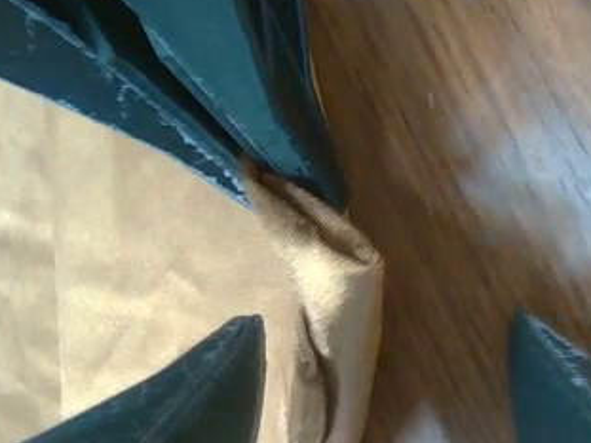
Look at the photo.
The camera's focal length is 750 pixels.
Which is the more distant of the spot at (221, 364) and the spot at (76, 231)?
Answer: the spot at (76, 231)
Please tell me the depth of the spot at (263, 274) as seen from the camera. Measure in meters.
Answer: about 0.19 m
Figure out the depth difference between the spot at (211, 278) and the closer spot at (367, 137)
Measure in meters.
Answer: about 0.04 m
Are the camera and the spot at (451, 308) more than 0.083 m apart?
Answer: yes
From the camera, how far is the spot at (171, 90) (meters)?
Answer: about 0.12 m
